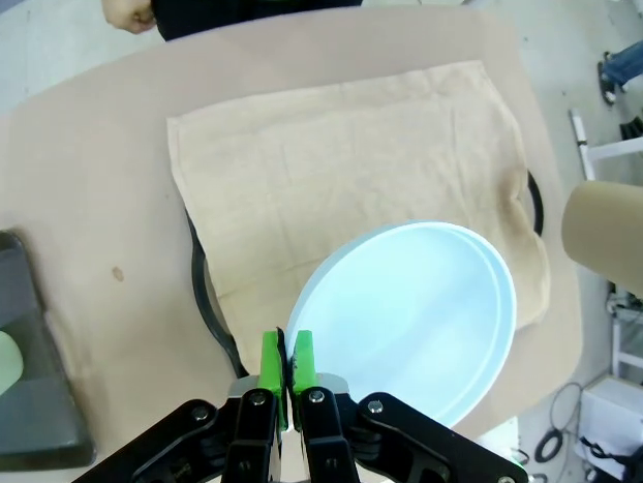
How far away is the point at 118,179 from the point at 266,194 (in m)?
0.163

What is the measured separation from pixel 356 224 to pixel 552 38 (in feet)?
6.698

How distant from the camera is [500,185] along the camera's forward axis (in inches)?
17.10

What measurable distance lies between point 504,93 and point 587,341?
6.029 feet

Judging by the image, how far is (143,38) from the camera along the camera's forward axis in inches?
45.45

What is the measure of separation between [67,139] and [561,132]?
198.5 centimetres

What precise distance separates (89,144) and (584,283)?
208.6cm

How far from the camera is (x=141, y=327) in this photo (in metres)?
0.363

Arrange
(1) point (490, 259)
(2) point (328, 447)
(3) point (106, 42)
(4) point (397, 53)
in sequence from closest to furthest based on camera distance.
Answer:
(2) point (328, 447) → (1) point (490, 259) → (4) point (397, 53) → (3) point (106, 42)

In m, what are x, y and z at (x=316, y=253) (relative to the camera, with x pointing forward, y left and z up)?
(0.391, 0.005, -0.013)

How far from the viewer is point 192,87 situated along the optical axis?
0.373 meters

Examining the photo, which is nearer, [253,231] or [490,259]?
[490,259]

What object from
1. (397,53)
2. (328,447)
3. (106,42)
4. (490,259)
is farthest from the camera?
(106,42)

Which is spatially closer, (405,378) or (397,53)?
(405,378)

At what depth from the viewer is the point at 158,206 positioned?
0.367 metres

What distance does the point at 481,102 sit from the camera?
1.384ft

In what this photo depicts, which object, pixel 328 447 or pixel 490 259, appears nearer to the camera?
pixel 328 447

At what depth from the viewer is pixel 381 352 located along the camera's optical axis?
178 millimetres

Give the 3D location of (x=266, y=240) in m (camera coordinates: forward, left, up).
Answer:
(0.379, 0.056, 0.001)

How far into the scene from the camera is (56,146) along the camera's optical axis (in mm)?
340

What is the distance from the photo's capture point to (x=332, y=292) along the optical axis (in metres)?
0.160

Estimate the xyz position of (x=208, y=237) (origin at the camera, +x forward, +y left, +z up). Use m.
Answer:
(0.357, 0.111, 0.004)

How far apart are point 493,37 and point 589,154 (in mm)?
1578
